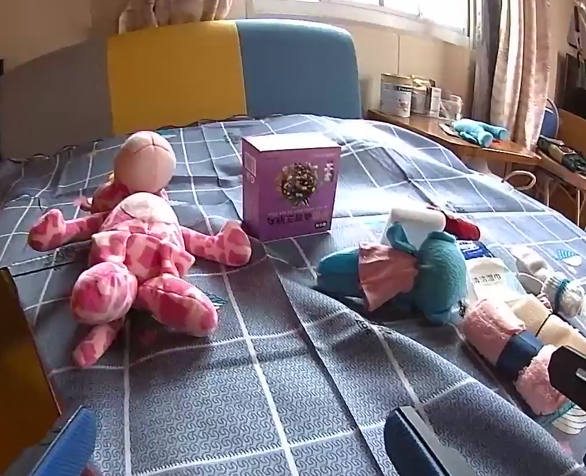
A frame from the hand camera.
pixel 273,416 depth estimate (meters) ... 0.220
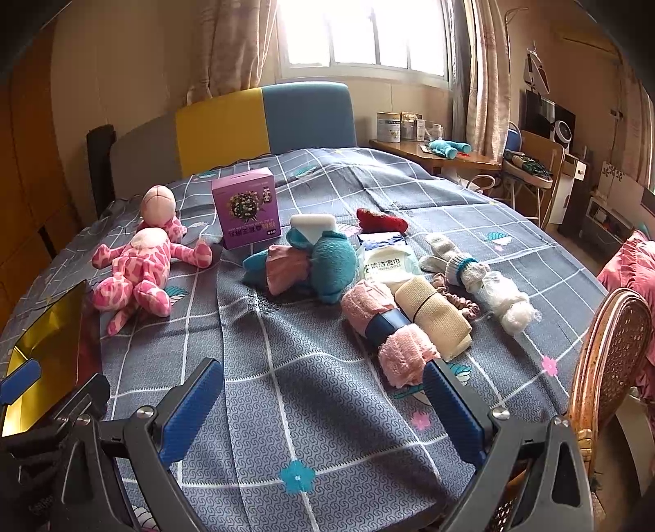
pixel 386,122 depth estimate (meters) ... 1.056
